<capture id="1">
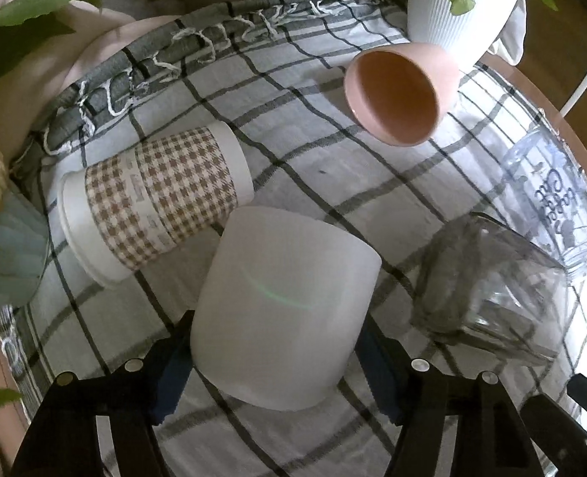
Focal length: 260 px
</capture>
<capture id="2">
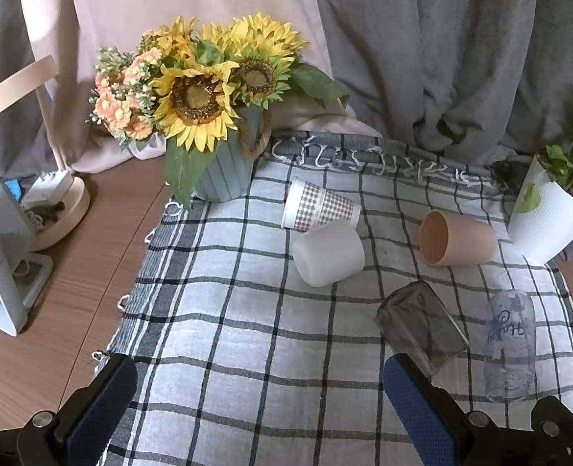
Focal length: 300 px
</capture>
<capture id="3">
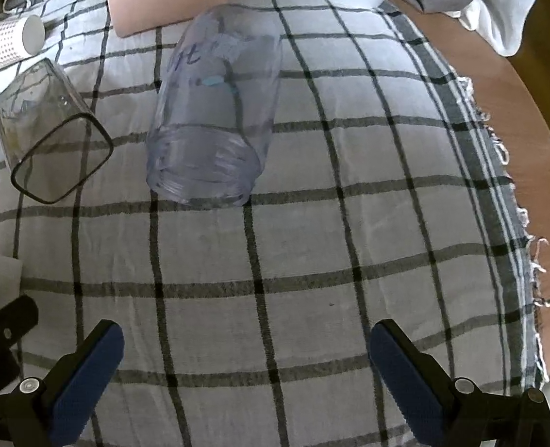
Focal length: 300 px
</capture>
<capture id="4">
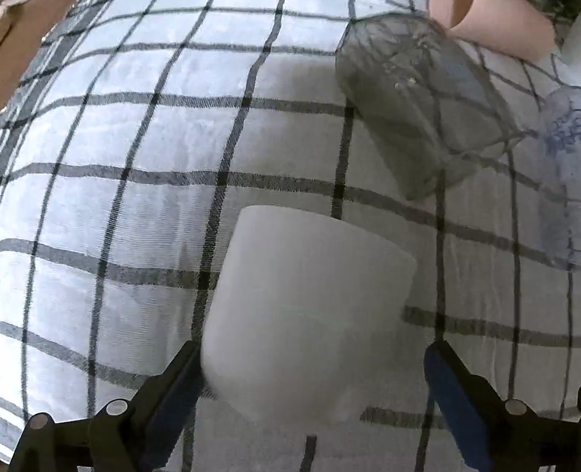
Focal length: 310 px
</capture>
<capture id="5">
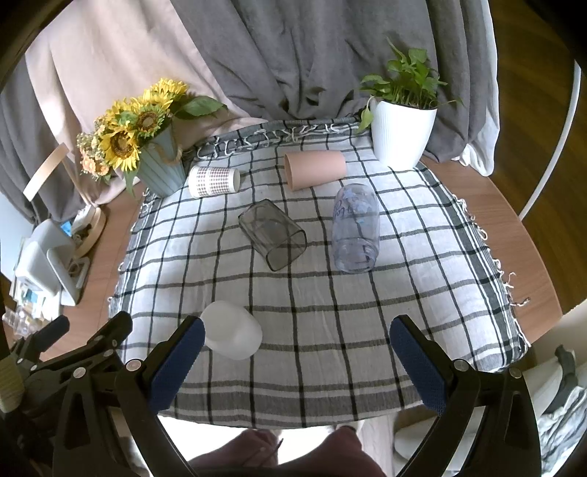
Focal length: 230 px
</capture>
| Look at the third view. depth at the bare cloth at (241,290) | 16.6 cm |
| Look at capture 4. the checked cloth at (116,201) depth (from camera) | 15.4 cm |
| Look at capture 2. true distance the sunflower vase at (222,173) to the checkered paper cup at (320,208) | 14.8 cm |
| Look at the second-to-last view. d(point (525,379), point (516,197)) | 11.7 cm |
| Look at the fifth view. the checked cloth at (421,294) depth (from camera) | 28.1 cm |
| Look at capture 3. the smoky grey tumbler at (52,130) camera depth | 12.6 cm |
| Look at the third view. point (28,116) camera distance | 12.8 cm |
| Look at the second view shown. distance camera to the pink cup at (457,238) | 34.0 cm |
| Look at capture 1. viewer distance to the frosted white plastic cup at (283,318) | 7.4 cm |
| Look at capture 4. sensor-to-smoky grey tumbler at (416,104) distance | 11.5 cm |
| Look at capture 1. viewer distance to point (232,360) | 7.2 cm |
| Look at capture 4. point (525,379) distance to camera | 13.1 cm |
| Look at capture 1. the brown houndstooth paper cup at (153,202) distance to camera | 10.3 cm |
